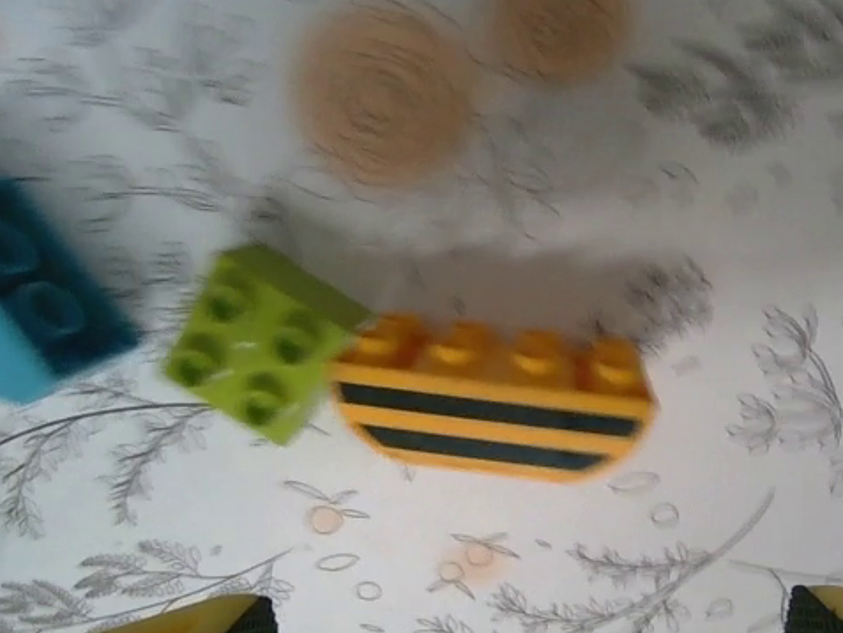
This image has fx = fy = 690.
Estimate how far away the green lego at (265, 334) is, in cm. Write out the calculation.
Real size ≈ 3.5 cm
Endpoints: (219, 409), (304, 271)
Apparent size = √((304 - 219)² + (409 - 271)²) = 162 px
Depth = focal length · real size / apparent size = 690 · 3.5 / 162 = 14.9 cm
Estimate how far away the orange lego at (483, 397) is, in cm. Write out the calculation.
Real size ≈ 6.1 cm
Endpoints: (331, 380), (650, 417)
Apparent size = √((650 - 331)² + (417 - 380)²) = 321 px
Depth = focal length · real size / apparent size = 690 · 6.1 / 321 = 13.1 cm
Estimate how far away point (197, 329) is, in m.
0.144
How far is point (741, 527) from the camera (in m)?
0.169
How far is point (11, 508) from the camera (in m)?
0.181
